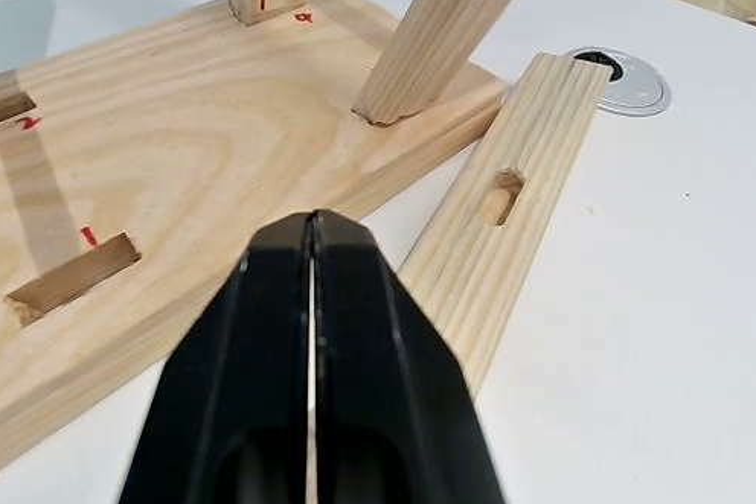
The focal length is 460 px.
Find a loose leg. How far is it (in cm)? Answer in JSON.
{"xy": [496, 230], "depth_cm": 16.3}
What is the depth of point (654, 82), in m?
0.250
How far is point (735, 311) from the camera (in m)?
0.167
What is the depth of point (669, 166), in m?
0.212
